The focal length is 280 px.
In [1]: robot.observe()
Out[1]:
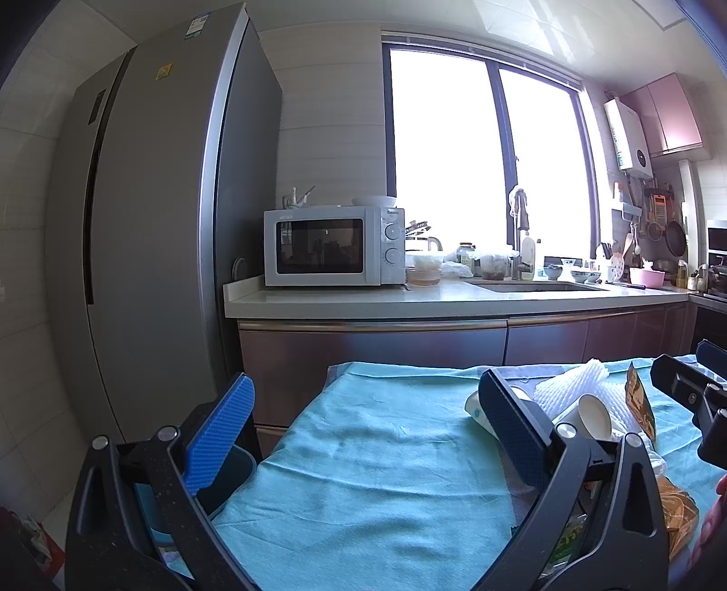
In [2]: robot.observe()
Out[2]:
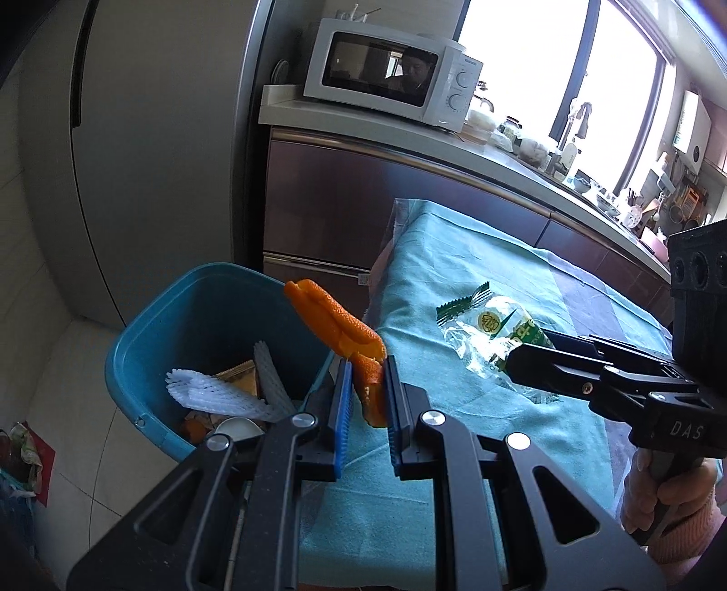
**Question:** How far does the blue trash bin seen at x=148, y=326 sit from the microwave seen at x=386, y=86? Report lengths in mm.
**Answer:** Approx. 738 mm.

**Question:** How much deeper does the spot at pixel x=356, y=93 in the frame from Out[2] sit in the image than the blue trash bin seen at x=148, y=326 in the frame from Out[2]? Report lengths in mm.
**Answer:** Approx. 377 mm.

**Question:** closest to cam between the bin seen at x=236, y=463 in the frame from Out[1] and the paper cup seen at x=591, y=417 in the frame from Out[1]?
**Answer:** The paper cup.

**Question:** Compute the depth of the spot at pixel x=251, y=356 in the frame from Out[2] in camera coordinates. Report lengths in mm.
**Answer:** Approx. 348 mm.

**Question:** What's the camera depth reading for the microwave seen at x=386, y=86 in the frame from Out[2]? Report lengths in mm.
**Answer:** Approx. 588 mm.

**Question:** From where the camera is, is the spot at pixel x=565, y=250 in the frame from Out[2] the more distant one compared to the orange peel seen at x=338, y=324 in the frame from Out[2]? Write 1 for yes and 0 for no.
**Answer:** 1

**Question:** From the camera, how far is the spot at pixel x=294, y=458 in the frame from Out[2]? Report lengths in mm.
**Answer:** Approx. 64 mm.

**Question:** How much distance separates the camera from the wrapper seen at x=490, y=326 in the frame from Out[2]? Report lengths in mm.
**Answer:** Approx. 134 mm.

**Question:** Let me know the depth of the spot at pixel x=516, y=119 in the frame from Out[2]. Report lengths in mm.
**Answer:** Approx. 955 mm.

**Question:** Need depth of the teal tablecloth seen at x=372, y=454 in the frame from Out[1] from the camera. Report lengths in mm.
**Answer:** Approx. 260 mm.

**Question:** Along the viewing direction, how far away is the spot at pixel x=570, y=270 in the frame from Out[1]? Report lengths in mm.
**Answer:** Approx. 1158 mm.

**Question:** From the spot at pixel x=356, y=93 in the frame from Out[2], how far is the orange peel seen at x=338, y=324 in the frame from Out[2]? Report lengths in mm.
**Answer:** Approx. 710 mm.

